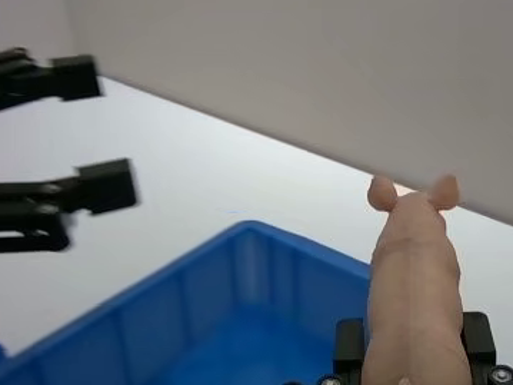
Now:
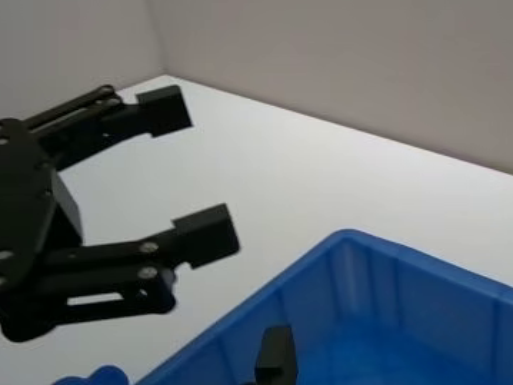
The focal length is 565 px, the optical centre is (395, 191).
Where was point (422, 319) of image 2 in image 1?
[318, 308]
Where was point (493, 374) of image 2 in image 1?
hidden
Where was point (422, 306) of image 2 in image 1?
[318, 295]
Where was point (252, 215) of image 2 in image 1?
[156, 207]
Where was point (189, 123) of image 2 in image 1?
[99, 93]
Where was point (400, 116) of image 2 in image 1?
[313, 124]
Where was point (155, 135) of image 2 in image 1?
[64, 99]
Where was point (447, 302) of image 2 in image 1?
[342, 291]
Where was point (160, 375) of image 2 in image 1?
[50, 344]
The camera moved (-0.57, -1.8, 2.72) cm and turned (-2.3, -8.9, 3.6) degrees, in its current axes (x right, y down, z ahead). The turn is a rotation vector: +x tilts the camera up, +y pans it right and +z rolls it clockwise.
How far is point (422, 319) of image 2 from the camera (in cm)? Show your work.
Match in image 1: (318, 308)
Lens distortion: small
With the camera's turn undone = (318, 308) rotated by (2.3, 8.9, -3.6) degrees = (413, 285)
Shift in y = 285 − 319 = -34 px
Pixels from centre = 285 − 191 = 94 px
Depth = (focal length × move down − pixels from centre × move ahead) / shift = (565 × (-1.8) − 94 × 2.72) / (-34) = (-1017 − 255.68) / (-34) = -1272.68 / (-34) = 37.4 cm
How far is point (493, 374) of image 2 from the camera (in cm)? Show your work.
Match in image 1: hidden, so can't triangulate
Estimated depth ≈ 36.2 cm
